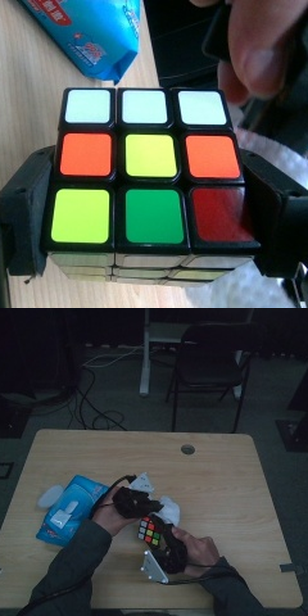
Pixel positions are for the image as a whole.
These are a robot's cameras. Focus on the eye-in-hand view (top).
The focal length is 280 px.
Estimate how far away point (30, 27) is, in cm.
22.3
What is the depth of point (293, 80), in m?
0.082
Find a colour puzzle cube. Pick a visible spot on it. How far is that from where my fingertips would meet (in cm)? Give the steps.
Where the fingertips would meet: at (135, 175), depth ~ 11.2 cm
Colour puzzle cube: at (150, 171), depth ~ 8.5 cm
Forward = object depth - fingertip depth = 8.5 - 11.2 = -2.7 cm
Right of the fingertips ~ 0.3 cm
Down from the fingertips ~ -0.3 cm
Straight-line distance = sqrt(forward**2 + right**2 + down**2) = sqrt((-2.7)**2 + 0.3**2 + (-0.3)**2) = 2.7 cm
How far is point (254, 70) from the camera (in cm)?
8.7
